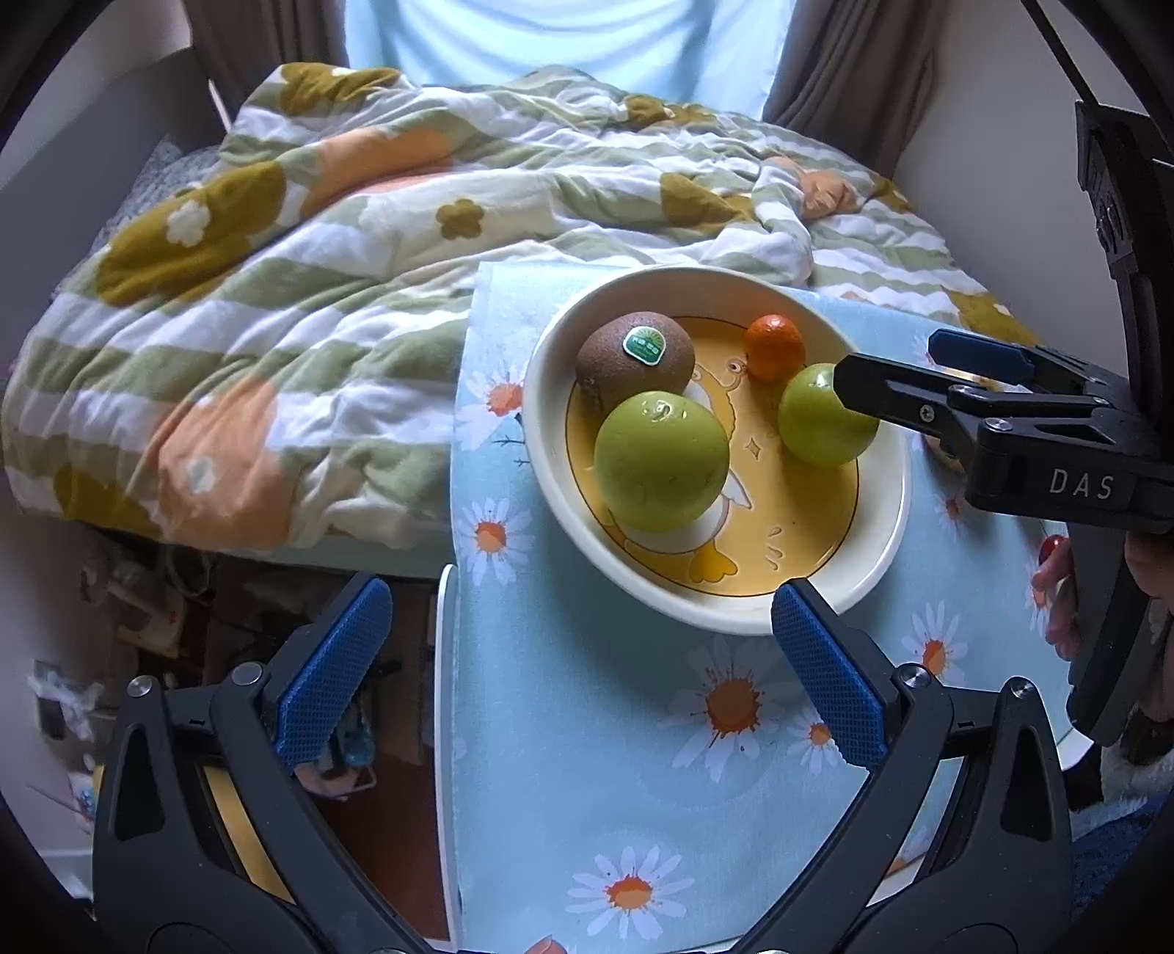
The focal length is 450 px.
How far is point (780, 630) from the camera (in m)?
0.102
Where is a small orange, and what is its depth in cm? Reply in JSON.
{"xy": [776, 356], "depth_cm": 21.8}
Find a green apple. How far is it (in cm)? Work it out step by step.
Pixel: (662, 452)
Endpoints: (661, 391), (661, 531)
Size in pixels = 531 - 391 = 140 px
Physical size ≈ 5.3 cm
Distance = focal length · physical size / size in pixels = 450 · 5.3 / 140 = 17.0 cm
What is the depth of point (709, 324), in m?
0.255
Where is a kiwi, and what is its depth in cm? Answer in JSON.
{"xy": [621, 362], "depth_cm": 19.3}
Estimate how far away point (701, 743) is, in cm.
15.6
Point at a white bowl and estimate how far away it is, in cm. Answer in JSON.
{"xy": [670, 289], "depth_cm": 24.3}
